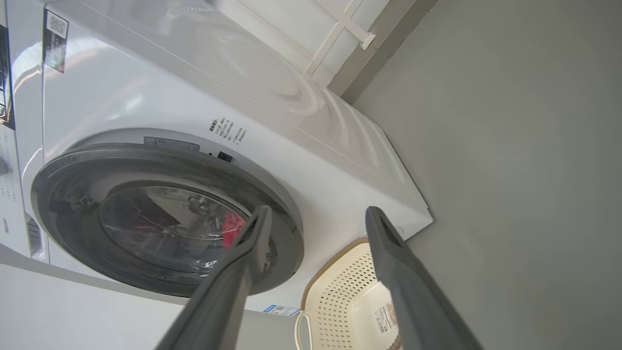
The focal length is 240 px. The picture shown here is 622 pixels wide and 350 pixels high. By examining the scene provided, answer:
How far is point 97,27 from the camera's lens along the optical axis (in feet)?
0.840

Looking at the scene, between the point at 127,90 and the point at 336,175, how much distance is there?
31.5cm

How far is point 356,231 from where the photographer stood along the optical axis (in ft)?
1.678

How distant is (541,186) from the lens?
384 millimetres

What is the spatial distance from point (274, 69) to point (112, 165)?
0.356 metres

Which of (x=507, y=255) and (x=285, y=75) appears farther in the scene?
(x=285, y=75)

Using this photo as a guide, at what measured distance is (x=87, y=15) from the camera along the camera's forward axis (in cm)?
25.6

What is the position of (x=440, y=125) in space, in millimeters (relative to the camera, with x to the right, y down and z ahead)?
(352, -136, 620)

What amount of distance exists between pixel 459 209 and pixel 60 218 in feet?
2.412

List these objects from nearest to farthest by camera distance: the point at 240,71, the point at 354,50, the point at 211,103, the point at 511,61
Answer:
the point at 211,103
the point at 240,71
the point at 511,61
the point at 354,50

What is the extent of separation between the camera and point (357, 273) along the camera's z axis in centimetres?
58.2

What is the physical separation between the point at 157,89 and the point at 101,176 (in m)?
0.160

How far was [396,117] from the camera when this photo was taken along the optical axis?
2.581 ft

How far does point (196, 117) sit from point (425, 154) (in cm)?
55.9

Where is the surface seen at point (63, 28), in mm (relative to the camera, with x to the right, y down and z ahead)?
(-269, -165, 243)

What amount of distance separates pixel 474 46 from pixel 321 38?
2.027ft

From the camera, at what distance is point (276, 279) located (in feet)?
1.766

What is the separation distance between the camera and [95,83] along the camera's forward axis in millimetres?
282

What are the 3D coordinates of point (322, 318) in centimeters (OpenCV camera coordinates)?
(3.5, 34.7, 57.7)

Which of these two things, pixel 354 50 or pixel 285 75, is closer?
pixel 285 75

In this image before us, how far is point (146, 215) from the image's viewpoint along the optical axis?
54.3cm

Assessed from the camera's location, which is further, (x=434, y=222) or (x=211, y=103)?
(x=434, y=222)

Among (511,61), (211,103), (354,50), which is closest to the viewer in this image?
(211,103)
